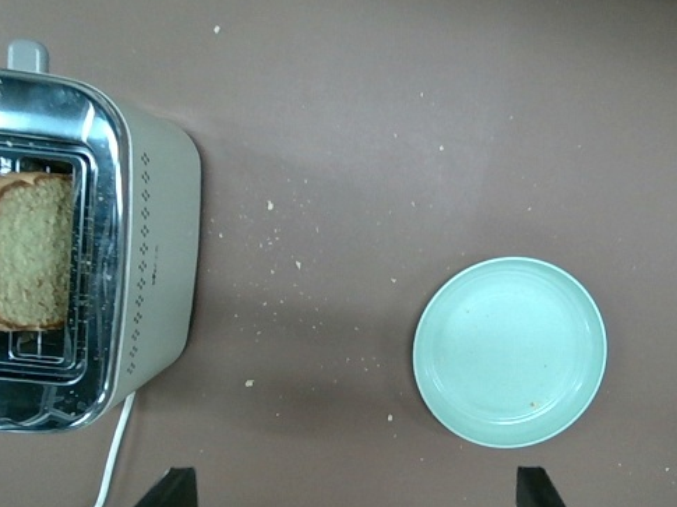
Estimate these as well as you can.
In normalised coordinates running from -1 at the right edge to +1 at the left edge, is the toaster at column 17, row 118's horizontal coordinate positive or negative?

positive

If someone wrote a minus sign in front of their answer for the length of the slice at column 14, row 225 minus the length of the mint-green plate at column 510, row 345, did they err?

no

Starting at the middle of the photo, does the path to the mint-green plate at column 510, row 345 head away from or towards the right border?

towards

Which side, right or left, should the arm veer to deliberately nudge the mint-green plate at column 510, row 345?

right

